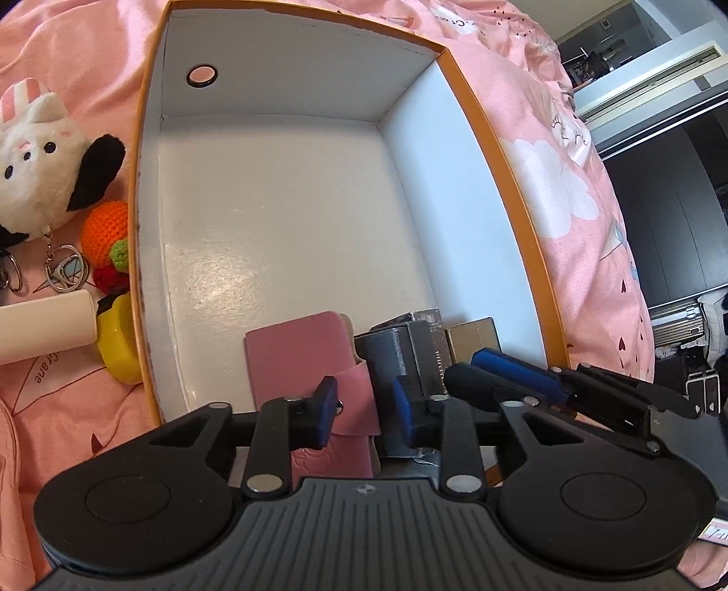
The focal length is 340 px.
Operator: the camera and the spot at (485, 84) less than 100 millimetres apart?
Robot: nope
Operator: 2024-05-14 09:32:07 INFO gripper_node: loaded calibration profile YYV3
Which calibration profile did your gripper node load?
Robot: YYV3
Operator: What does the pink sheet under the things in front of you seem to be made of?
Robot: Fabric
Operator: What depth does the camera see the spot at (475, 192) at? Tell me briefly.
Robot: The camera is 231 millimetres from the spot at (475, 192).
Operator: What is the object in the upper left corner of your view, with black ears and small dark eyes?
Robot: A white plush toy
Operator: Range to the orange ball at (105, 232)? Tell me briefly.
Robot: It's about 143 millimetres away.
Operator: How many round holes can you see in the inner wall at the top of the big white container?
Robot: One
